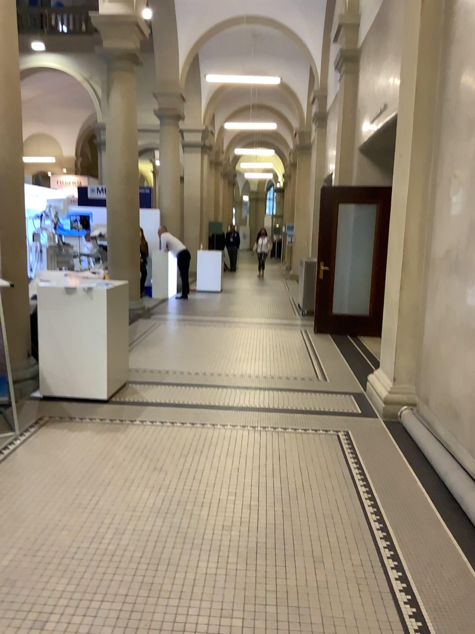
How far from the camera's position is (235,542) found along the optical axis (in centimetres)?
251

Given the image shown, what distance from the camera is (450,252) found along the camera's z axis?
12.0ft

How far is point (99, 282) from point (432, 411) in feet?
9.47

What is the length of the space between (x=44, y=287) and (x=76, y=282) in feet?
0.88

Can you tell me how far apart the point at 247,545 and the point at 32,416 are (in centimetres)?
218

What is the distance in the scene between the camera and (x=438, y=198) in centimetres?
391

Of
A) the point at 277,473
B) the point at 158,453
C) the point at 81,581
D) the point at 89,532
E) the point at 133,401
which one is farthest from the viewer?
the point at 133,401

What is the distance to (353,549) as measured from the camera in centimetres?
248

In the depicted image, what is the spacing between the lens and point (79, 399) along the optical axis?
449 centimetres

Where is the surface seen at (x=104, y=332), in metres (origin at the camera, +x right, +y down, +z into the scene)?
(-1.12, 0.18, 4.45)

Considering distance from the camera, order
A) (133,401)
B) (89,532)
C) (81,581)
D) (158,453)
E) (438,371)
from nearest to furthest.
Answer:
1. (81,581)
2. (89,532)
3. (158,453)
4. (438,371)
5. (133,401)

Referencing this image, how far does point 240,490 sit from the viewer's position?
2992 millimetres

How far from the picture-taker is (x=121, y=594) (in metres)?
2.14

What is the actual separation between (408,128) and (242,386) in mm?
2582

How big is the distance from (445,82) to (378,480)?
278cm

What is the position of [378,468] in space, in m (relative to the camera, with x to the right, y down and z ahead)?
(0.90, 1.00, 3.33)

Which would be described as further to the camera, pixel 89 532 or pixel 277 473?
pixel 277 473

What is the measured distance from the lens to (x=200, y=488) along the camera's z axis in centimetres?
301

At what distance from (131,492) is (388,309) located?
2.71 m

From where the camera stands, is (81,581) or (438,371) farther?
(438,371)

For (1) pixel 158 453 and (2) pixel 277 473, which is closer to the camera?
(2) pixel 277 473

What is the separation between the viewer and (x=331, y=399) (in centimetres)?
462

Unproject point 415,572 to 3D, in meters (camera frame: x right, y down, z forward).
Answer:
(0.79, 1.16, 2.33)
